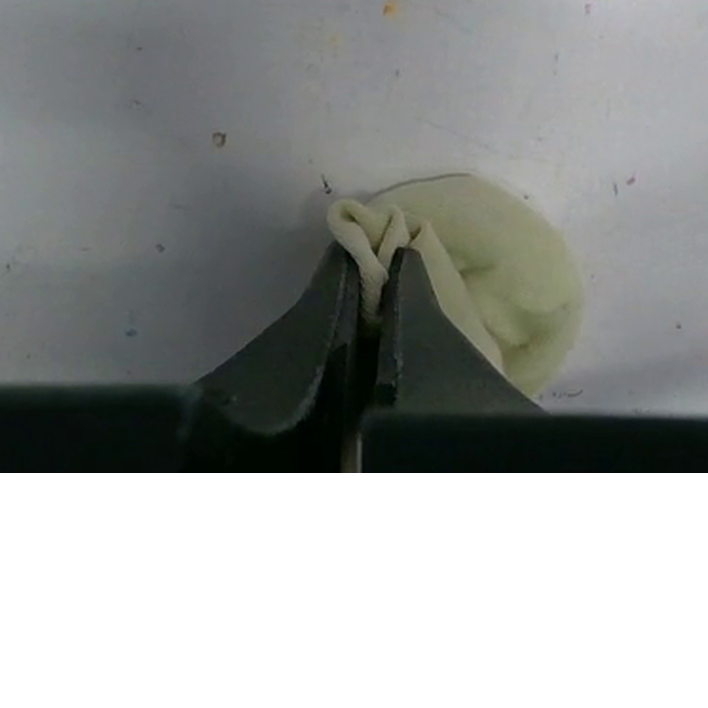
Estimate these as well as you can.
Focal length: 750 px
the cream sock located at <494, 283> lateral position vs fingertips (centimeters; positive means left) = -2.5
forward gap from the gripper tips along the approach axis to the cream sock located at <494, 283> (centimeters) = 1.0
